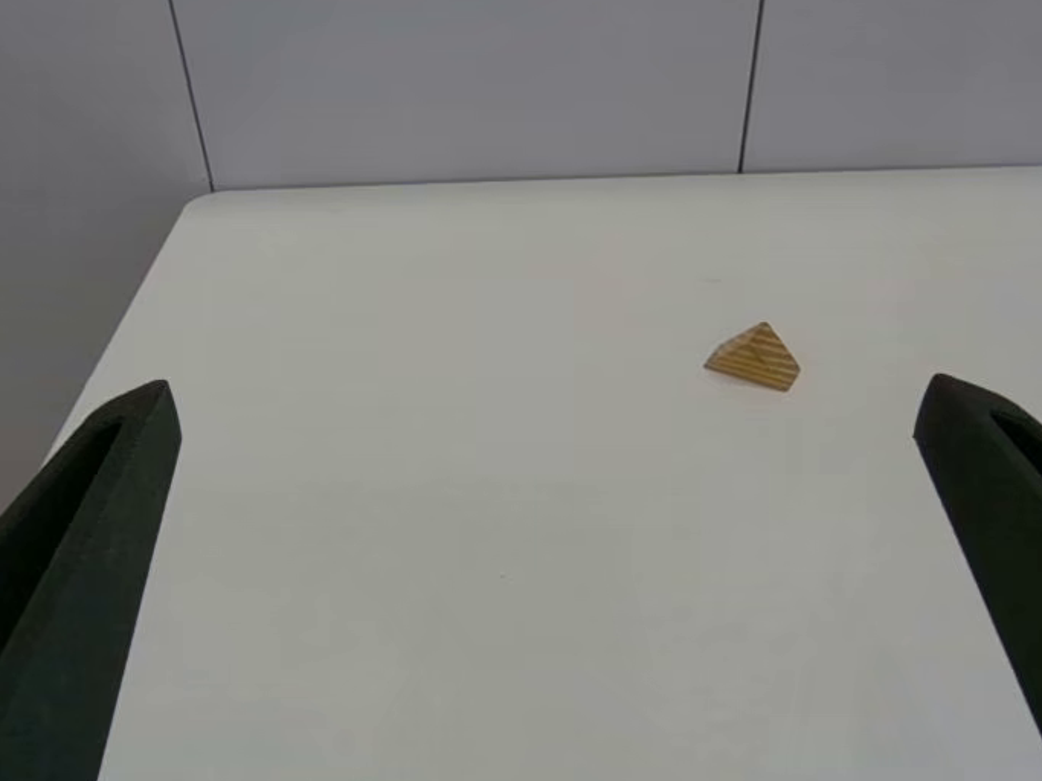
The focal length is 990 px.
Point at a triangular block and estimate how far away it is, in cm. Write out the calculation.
Position in the image: (757, 359)
Opposite edges: (723, 341), (797, 363)
Span in pixels = √((797 - 723)² + (363 - 341)²) = 77 px
Physical span ≈ 4.2 cm
Distance = focal length × physical span / span in pixels = 990 × 4.2 / 77 = 54.0 cm
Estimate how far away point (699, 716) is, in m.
0.375
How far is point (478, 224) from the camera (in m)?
0.678
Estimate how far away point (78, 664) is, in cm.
8.8
